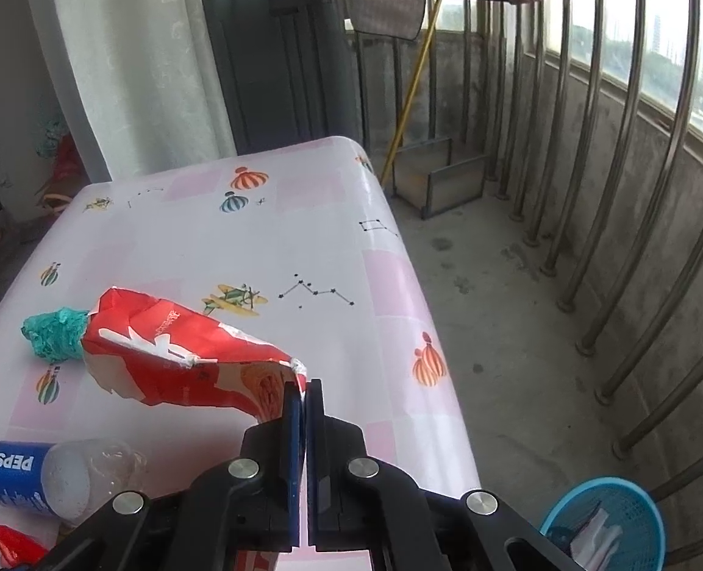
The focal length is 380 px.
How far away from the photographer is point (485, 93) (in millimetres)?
1350

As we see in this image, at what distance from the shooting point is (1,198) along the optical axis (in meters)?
1.637

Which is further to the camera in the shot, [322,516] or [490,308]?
[490,308]

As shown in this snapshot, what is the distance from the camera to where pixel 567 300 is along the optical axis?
92.1 cm

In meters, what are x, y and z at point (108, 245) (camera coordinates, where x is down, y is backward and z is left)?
(-0.056, -0.413, 0.306)

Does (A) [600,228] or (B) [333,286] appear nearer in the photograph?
(B) [333,286]

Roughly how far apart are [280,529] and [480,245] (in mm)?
1185

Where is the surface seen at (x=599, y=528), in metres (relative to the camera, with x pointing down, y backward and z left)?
(0.348, -0.392, -0.390)

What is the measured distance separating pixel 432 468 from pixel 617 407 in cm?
77.3

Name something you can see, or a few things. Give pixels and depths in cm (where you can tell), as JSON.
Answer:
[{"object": "blue mesh wastebasket", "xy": [609, 537]}, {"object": "pink patterned tablecloth", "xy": [310, 226], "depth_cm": 41.0}, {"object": "large red-and-white snack bag", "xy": [182, 360]}, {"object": "railing bars", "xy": [652, 207]}]

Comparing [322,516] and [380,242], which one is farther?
[380,242]

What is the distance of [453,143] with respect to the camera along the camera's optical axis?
1.447 m

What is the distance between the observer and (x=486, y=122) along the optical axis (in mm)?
1395

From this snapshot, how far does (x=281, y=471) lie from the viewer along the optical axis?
3.08 inches

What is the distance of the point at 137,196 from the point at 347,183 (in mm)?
326

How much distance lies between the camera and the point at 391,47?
1.317m

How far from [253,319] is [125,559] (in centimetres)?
27.0

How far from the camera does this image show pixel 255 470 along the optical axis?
7.4cm
